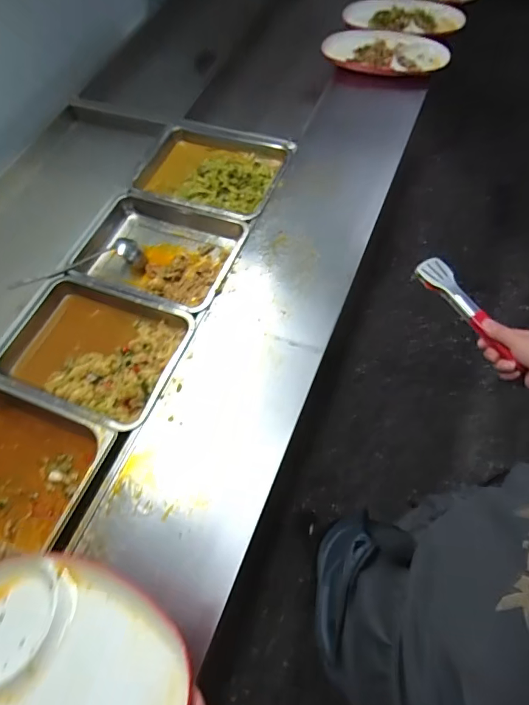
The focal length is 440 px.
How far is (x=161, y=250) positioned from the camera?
100.2 cm

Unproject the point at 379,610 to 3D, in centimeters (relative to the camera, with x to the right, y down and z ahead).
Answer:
(11.8, 26.5, 45.0)

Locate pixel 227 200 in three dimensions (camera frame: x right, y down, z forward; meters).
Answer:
(-0.085, -0.345, 0.998)

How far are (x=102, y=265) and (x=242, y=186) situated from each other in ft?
1.21

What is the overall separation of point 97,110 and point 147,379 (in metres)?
0.83

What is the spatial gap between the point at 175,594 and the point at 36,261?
95.2cm

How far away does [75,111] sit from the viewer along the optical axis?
121.4cm

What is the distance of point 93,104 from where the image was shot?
1179 mm

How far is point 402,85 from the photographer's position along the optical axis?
1.15 m

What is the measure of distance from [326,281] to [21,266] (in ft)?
2.73

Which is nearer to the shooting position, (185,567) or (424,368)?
(185,567)

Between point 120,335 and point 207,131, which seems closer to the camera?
point 120,335

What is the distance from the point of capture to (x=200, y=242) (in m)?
1.00

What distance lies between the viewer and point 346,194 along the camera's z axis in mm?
1051

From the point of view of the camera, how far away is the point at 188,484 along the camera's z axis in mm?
718

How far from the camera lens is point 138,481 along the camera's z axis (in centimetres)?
71.3

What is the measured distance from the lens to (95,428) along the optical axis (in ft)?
2.46

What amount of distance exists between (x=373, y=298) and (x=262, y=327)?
97.5 centimetres

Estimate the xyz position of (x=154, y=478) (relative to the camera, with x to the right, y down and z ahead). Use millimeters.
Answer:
(-181, 207, 718)

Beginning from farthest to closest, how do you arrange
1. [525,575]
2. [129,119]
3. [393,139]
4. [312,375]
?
1. [129,119]
2. [393,139]
3. [312,375]
4. [525,575]

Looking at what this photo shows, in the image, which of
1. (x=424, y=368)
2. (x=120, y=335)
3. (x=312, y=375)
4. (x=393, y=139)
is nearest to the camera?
(x=312, y=375)

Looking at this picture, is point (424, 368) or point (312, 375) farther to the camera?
point (424, 368)

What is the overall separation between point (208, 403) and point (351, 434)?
0.84 m
